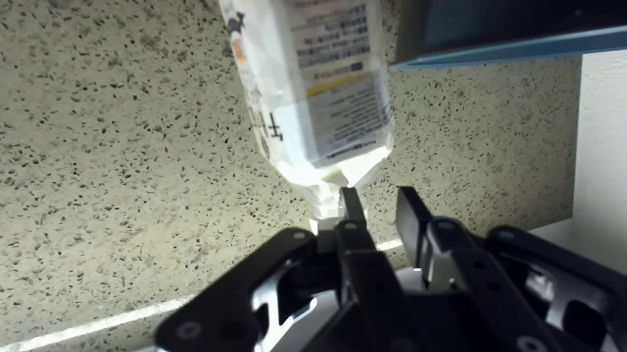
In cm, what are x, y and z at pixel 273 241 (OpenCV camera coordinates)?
(-1.4, 2.1, 11.6)

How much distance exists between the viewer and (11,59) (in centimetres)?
20.6

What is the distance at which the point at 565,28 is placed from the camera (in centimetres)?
9.6

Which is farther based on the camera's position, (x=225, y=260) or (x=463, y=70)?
(x=463, y=70)

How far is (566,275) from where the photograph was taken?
10.1 cm

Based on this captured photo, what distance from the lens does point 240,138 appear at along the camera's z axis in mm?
259

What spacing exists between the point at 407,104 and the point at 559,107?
0.182 metres

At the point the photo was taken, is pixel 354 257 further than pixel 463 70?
No

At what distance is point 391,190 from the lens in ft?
1.044

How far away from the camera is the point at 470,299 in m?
0.088

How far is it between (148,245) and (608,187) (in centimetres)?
43.4

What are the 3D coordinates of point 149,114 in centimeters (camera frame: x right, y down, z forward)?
(-10.9, -4.1, 23.5)

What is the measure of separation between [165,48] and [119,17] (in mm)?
30

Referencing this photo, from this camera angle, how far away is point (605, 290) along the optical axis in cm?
9.4

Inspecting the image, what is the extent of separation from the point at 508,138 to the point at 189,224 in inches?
11.94

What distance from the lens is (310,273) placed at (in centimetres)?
11.9

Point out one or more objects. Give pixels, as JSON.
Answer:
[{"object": "clear plastic bottle", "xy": [333, 92]}]

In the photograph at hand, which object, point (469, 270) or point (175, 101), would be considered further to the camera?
point (175, 101)
